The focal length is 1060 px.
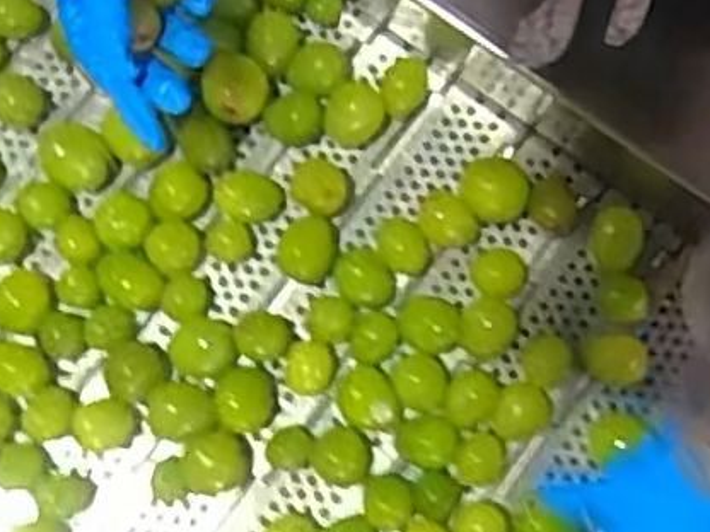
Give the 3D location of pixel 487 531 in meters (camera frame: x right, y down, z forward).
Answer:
(0.065, 0.131, 0.532)

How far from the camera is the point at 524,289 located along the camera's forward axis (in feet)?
1.910

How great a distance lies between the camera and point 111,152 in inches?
22.35

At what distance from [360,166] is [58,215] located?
16.7cm

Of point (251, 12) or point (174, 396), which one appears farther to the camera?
point (251, 12)

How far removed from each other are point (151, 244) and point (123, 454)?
11.2 centimetres

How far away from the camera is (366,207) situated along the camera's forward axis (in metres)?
0.585

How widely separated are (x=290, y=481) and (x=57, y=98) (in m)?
0.254

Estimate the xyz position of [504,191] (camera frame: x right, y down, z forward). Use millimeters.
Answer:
(79, -39, 562)

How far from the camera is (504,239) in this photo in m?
0.587

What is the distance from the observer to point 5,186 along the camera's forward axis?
23.19 inches

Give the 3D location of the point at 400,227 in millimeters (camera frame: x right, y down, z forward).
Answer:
(24, -21, 571)

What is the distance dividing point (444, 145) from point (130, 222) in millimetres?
180

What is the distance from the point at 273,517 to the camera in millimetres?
548

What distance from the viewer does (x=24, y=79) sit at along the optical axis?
58.8 cm

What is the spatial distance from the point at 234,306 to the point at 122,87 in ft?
0.450

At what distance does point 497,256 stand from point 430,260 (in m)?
0.036

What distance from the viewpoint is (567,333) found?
573 mm

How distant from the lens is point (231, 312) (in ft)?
1.884
